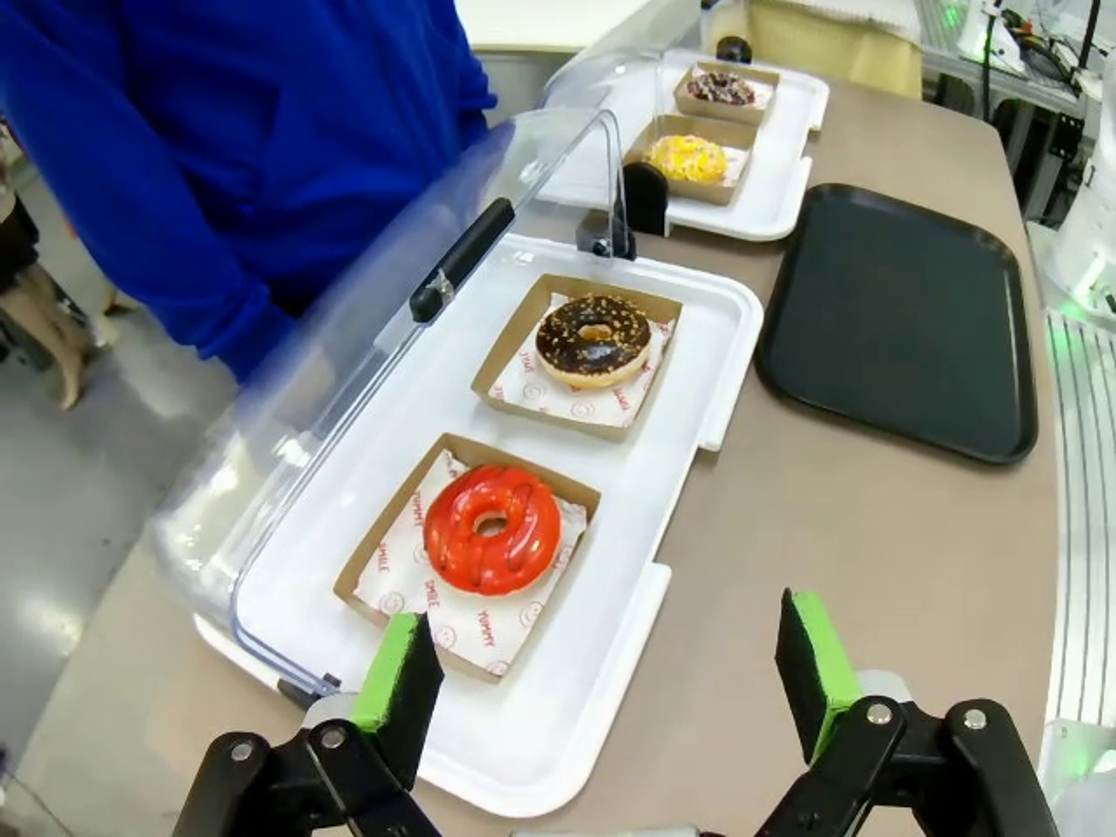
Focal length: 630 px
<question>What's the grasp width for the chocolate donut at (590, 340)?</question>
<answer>roughly 91mm</answer>
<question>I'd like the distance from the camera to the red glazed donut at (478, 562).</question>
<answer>roughly 389mm</answer>
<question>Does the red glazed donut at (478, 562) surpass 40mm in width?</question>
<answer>yes</answer>
